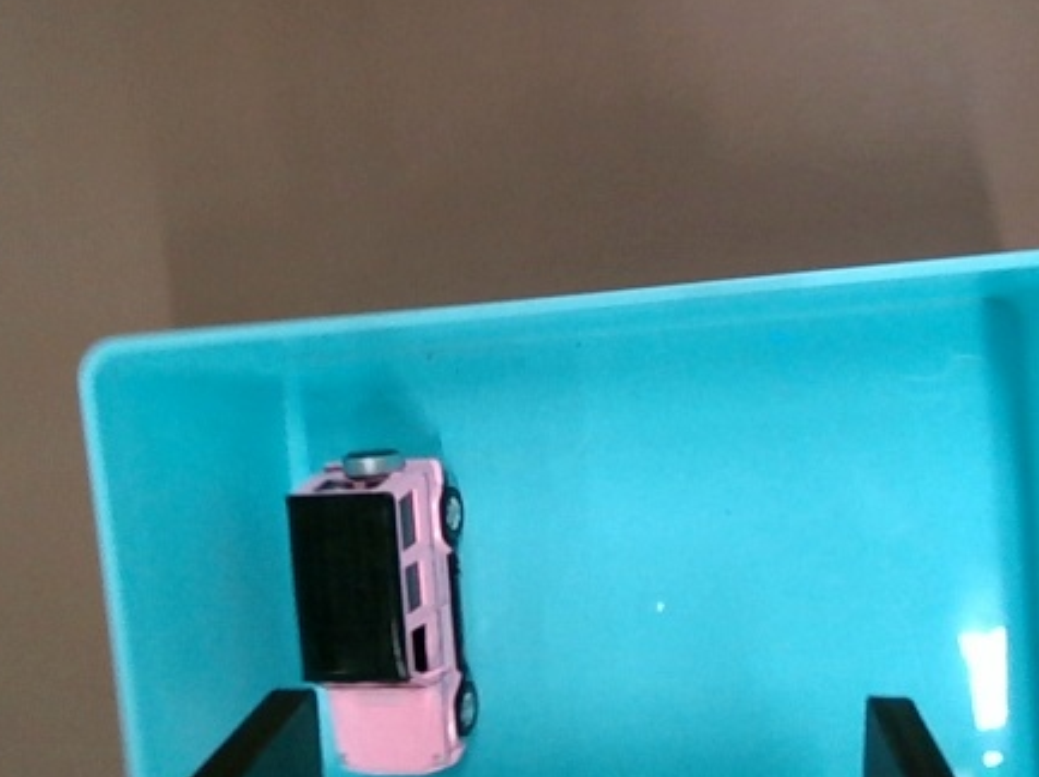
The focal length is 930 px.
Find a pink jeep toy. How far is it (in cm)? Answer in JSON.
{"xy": [375, 523], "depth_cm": 31.4}
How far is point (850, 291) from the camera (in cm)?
25.9
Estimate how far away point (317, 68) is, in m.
0.367
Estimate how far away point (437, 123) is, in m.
0.362
